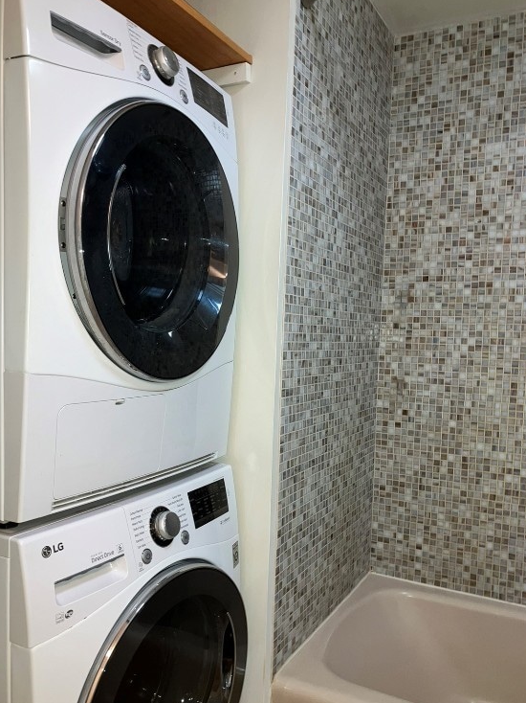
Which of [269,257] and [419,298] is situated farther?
[419,298]

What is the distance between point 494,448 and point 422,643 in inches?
27.0

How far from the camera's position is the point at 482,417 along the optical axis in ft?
6.65

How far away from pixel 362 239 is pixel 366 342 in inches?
13.6

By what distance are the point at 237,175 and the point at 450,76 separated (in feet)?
3.31

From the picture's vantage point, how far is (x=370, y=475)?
217 centimetres

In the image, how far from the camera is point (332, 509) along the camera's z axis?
1843mm

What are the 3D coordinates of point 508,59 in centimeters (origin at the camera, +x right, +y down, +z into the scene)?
(79, -94, 197)

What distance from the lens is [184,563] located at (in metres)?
1.28

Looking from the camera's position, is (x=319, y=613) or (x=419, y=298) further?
(x=419, y=298)

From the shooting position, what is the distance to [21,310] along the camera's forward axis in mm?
973

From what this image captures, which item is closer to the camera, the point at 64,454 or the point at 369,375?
the point at 64,454

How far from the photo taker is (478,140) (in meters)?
2.02

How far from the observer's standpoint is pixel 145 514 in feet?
3.98

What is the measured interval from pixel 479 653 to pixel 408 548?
38cm

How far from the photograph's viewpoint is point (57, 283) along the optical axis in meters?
1.01

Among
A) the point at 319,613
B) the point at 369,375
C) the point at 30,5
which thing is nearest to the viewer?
the point at 30,5

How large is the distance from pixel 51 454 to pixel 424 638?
5.03ft

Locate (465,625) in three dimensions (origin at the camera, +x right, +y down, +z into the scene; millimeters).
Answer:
(657, 891, 1963)

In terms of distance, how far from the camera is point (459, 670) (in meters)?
1.95

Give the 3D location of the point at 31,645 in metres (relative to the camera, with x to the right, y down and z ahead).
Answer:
(-0.37, 0.46, 0.96)

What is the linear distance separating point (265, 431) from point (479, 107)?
1329 millimetres

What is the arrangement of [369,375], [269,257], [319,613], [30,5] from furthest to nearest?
1. [369,375]
2. [319,613]
3. [269,257]
4. [30,5]
